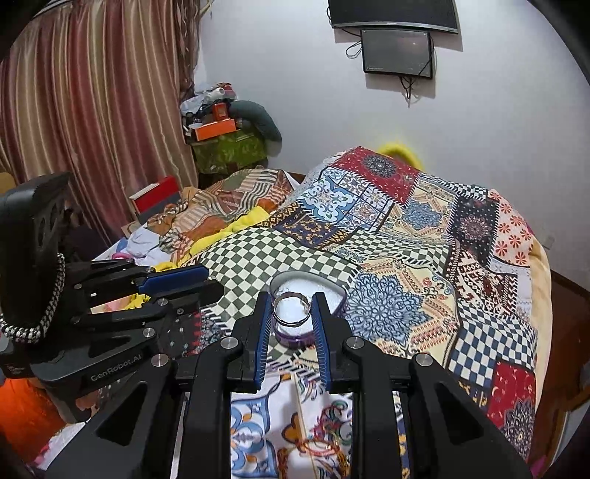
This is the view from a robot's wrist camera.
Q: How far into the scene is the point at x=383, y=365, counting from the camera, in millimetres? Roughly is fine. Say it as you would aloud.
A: sixty-four millimetres
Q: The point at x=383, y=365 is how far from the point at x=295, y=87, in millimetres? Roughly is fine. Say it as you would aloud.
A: one thousand six hundred eighty-two millimetres
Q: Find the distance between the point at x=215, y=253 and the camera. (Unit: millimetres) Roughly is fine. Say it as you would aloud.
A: three hundred eighty-nine millimetres
